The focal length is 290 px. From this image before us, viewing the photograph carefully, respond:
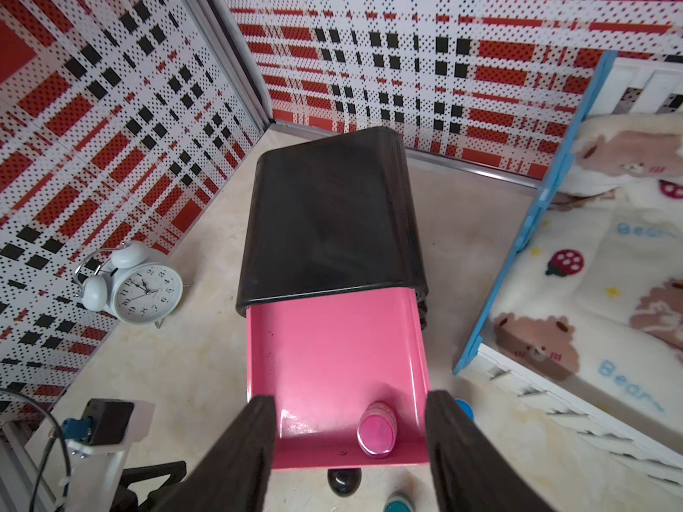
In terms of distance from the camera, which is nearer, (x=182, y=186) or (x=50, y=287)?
(x=50, y=287)

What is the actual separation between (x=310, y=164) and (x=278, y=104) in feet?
1.526

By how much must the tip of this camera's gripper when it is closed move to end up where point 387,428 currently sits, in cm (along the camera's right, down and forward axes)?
(3.7, 8.8, 15.0)

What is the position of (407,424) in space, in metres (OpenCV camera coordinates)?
(0.063, 0.147, 0.270)

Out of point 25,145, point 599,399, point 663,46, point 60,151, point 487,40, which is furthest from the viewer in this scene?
point 60,151

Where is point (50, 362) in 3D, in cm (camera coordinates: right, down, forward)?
(-53.5, 18.3, 53.9)

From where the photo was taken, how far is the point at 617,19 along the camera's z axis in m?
0.294

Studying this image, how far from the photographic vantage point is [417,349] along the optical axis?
26.1cm

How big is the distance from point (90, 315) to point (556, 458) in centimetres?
77.5

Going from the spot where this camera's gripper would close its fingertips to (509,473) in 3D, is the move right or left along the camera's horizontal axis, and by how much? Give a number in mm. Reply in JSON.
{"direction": "right", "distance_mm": 35}

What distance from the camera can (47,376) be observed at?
21.30 inches

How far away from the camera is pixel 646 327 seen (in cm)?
26.9

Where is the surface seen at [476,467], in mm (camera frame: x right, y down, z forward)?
(30, 44, 64)

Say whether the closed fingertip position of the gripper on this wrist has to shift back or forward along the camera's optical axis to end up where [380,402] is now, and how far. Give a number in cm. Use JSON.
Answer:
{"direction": "forward", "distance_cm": 18.2}

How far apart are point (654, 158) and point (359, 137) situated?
28.0 cm

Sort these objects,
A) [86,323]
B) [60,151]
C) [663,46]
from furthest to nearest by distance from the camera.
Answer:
[86,323] > [60,151] > [663,46]

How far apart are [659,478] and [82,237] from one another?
835 millimetres

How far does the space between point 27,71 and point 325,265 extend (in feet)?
1.622

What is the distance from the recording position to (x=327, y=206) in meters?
0.306

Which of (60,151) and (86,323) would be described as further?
(86,323)

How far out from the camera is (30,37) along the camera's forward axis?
0.388m

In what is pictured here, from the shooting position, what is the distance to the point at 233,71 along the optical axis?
615 millimetres

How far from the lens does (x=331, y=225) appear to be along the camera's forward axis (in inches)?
11.62

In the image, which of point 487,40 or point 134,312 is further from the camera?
point 134,312

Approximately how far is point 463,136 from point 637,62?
0.273 meters

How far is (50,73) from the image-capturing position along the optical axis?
0.413 metres

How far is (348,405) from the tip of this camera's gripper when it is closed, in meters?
0.212
